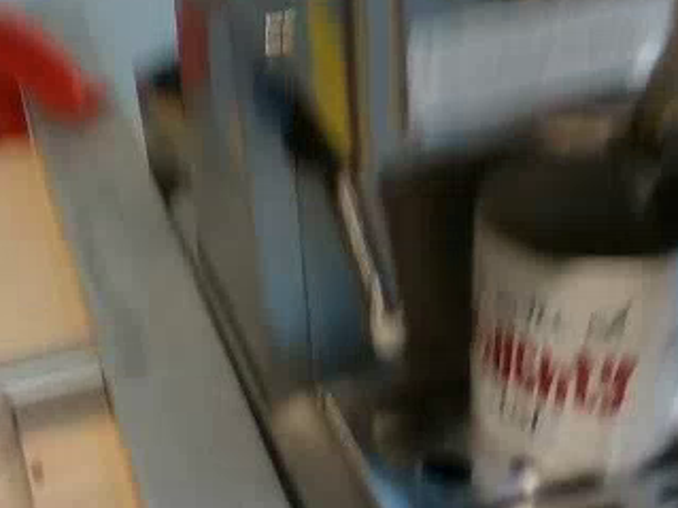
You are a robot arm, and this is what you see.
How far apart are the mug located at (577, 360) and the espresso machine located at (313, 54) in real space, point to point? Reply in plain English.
Straight-line distance, the mug located at (577, 360) to the espresso machine located at (313, 54): 15.3 cm.
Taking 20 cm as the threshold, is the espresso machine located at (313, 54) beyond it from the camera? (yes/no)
Yes
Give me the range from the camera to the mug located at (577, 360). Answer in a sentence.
From the viewpoint of this photo, the mug located at (577, 360) is 42.6 cm away.
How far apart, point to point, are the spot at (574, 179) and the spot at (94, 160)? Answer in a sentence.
The distance separating the spot at (574, 179) and the spot at (94, 160) is roughly 30.1 cm.
